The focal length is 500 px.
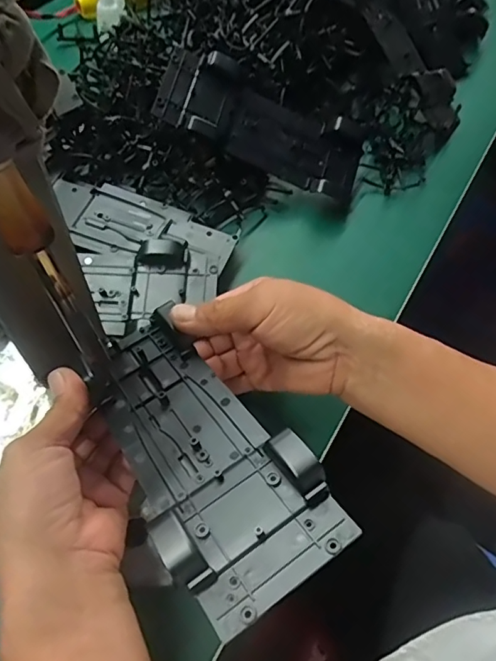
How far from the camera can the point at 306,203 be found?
47.5 cm

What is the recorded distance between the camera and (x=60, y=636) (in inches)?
8.42

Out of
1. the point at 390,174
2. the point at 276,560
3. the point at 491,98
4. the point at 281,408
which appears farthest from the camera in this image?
the point at 491,98

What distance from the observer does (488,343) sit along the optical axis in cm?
119.7

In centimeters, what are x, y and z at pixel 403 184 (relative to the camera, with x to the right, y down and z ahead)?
(15.5, -14.6, 49.6)

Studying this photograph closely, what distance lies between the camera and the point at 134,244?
406 millimetres

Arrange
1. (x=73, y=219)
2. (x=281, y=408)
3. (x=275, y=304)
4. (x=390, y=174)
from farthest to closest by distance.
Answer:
1. (x=390, y=174)
2. (x=73, y=219)
3. (x=281, y=408)
4. (x=275, y=304)

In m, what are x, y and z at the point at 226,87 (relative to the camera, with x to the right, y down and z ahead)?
(-0.019, -0.213, 0.436)

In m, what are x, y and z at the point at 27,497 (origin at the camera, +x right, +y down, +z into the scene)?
(-0.102, 0.077, 0.231)

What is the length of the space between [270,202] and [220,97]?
0.101 m

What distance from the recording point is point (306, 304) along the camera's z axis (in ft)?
0.945

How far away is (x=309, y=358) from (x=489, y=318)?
100.4cm

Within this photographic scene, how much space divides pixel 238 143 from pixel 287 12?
170mm

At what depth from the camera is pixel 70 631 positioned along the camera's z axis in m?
0.216

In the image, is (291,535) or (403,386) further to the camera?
(403,386)

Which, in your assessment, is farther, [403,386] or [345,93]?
[345,93]

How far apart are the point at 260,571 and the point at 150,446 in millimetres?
92

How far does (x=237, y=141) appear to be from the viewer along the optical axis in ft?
1.447

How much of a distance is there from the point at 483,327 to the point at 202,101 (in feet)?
3.199

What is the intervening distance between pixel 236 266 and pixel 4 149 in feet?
0.839

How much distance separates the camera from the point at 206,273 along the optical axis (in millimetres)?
387

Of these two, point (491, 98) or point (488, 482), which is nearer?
point (488, 482)

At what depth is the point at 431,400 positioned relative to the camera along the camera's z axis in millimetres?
298
